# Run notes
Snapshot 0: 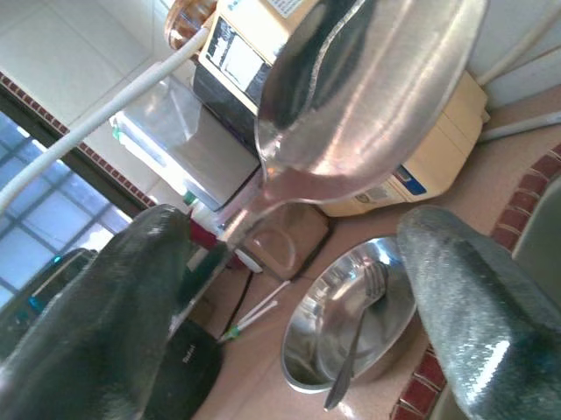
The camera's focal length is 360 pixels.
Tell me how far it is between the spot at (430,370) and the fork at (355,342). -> about 7.1 centimetres
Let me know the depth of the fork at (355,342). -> about 30.0 centimetres
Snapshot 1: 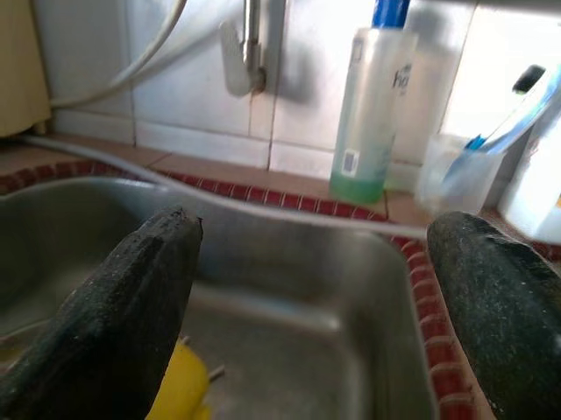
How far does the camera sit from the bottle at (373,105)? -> about 34.5 centimetres
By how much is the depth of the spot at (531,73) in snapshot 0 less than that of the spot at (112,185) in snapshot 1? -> 6.1 centimetres
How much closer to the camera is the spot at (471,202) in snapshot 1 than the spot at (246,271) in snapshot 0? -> 39.8 centimetres
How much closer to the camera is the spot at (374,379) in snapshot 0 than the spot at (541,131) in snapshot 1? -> 6.3 centimetres
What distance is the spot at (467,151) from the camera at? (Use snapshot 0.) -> about 34.5 centimetres
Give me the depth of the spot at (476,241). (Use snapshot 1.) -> about 8.0 centimetres
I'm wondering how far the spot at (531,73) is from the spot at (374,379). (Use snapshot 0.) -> about 33.8 centimetres
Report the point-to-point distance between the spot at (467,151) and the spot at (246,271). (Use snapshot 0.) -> about 52.2 centimetres
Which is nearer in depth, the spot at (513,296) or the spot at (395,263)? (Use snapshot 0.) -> the spot at (513,296)
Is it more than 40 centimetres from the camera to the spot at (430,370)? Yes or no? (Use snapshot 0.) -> no
